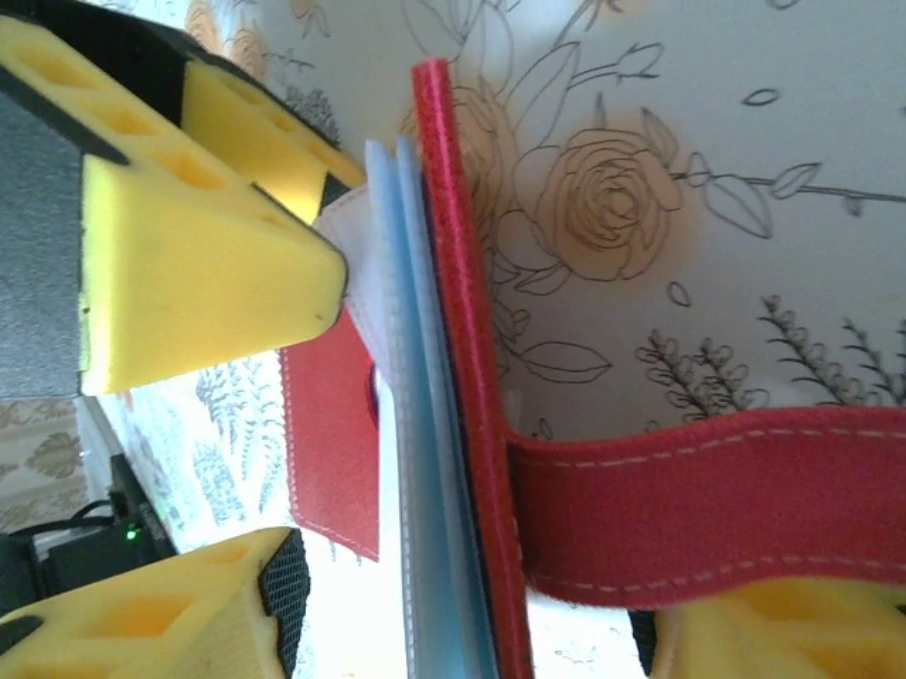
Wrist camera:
how far ahead of the gripper tips is the red cover at x=331, y=425 along its axis
In cm, please. A rough figure will do. 7 cm along the approach axis.
Tell me the sideways distance I'd have to cover to line up with the red cover at x=331, y=425. In cm, please. A rough figure will do. 4 cm to the left.
